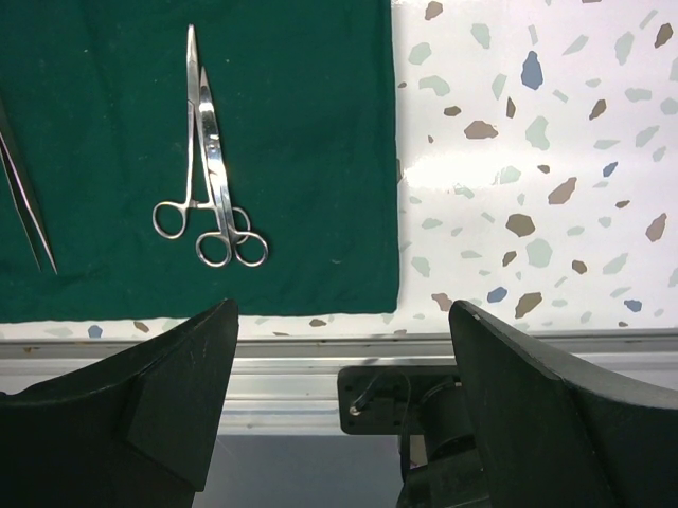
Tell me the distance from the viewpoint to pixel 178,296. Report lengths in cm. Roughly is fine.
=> 33 cm
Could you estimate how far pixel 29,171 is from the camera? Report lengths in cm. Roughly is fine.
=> 29 cm
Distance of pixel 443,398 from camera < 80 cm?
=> yep
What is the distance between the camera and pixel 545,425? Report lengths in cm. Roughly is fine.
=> 8 cm
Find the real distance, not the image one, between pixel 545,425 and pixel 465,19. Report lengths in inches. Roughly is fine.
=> 9 in
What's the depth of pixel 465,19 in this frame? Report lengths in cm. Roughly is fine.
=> 24 cm
